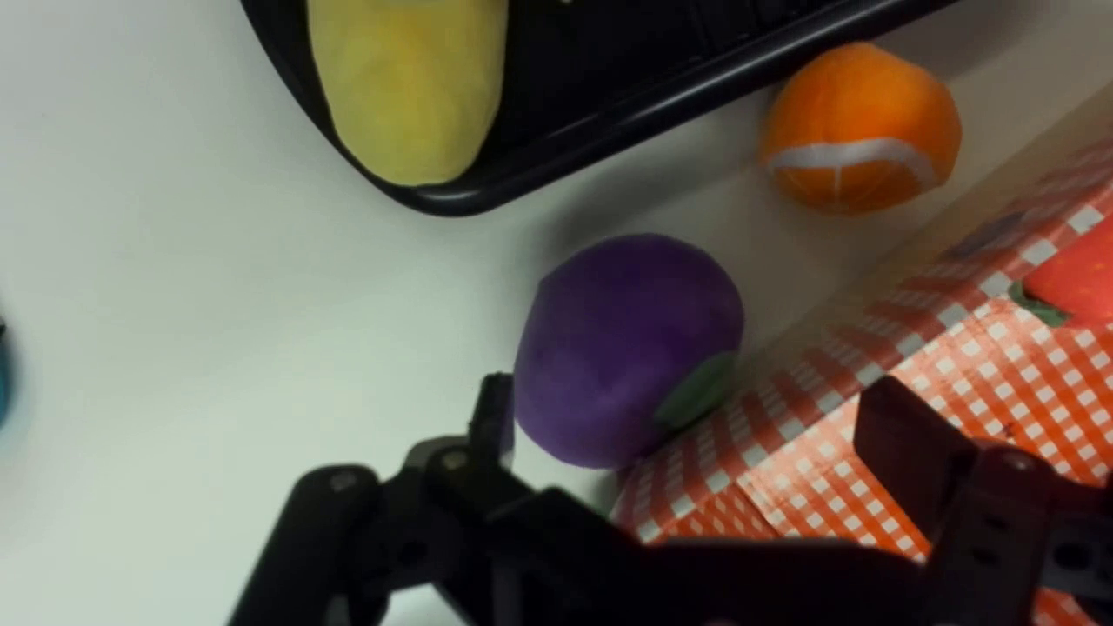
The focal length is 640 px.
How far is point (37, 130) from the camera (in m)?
0.24
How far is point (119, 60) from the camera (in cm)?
22.9
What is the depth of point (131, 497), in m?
0.28
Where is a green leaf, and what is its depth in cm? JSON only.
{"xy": [1045, 308], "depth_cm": 20.2}
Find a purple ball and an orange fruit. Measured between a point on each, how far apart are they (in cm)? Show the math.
Purple ball: pixel (622, 349), depth ≈ 18.5 cm
Orange fruit: pixel (861, 129), depth ≈ 17.5 cm
Offset across the image ≈ 8.9 cm
Depth offset = 18.5 - 17.5 = 1.0 cm
Straight-line distance = sqrt(offset across the image^2 + depth offset^2) = sqrt(8.9^2 + 1.0^2) = 9.0 cm
